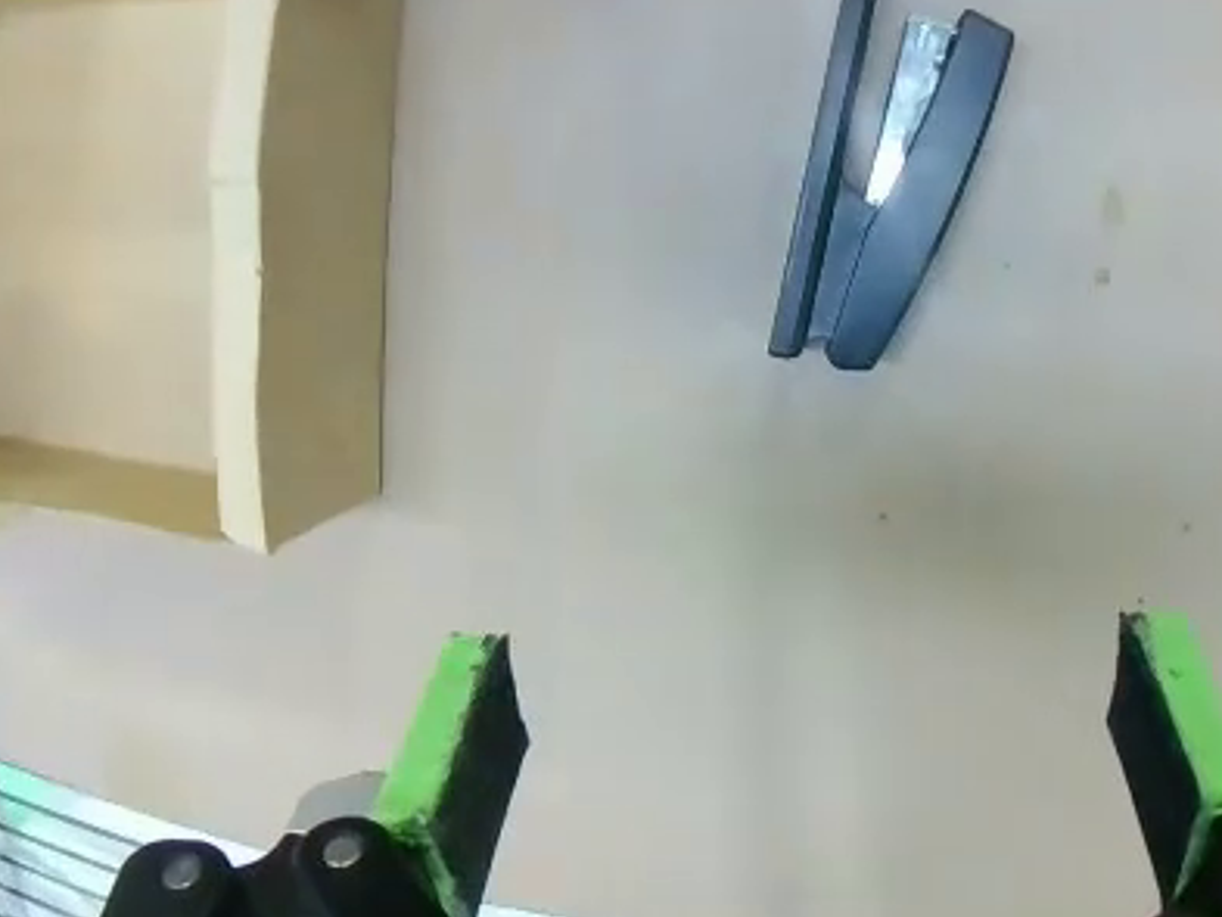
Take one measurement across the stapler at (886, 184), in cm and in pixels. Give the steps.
True size ≈ 10.9 cm
Endpoints: (840, 368), (928, 19)
Size in pixels = √((928 - 840)² + (368 - 19)²) = 360 px
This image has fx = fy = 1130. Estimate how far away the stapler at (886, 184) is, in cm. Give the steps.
Distance = focal length · true size / size in pixels = 1130 · 10.9 / 360 = 34.2 cm
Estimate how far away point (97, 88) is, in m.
0.384
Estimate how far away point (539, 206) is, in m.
0.369
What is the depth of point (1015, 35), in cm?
32.2
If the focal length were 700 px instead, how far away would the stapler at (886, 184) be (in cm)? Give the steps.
Distance = focal length · true size / size in pixels = 700 · 10.9 / 360 = 21.2 cm
